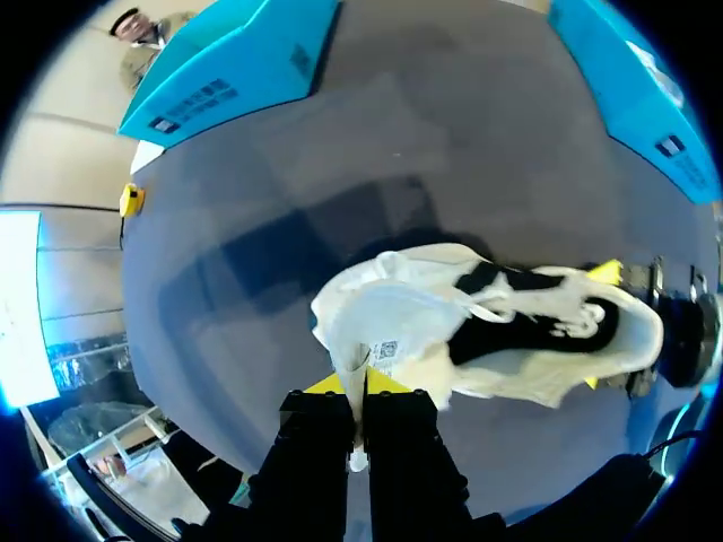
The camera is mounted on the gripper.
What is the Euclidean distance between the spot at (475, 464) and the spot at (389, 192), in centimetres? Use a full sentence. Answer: The Euclidean distance from the spot at (475, 464) to the spot at (389, 192) measures 33.7 centimeters.
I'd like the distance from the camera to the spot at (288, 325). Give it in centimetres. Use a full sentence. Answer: In this image, the depth of the spot at (288, 325) is roughly 25.6 centimeters.
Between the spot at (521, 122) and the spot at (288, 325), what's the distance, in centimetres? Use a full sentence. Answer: The distance from the spot at (521, 122) to the spot at (288, 325) is 35.0 centimeters.
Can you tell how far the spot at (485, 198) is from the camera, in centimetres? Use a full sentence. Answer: The spot at (485, 198) is at a depth of 19.5 centimeters.
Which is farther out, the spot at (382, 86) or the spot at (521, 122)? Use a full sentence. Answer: Between the spot at (382, 86) and the spot at (521, 122), the object deeper in the scene is the spot at (382, 86).
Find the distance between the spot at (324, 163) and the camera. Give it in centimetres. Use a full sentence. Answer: The photo places the spot at (324, 163) at a depth of 23.6 centimeters.
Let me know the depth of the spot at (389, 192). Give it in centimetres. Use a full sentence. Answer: From where the picture was taken, the spot at (389, 192) is about 22.0 centimeters away.
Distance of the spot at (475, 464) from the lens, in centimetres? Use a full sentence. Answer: The spot at (475, 464) lies at roughly 20.2 centimeters from the camera.
